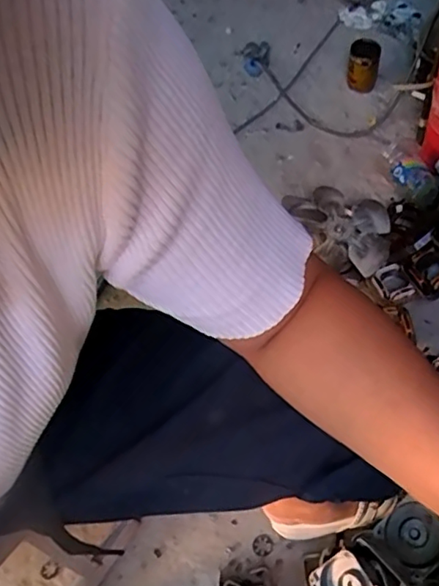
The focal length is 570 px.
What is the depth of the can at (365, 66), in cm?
121.8
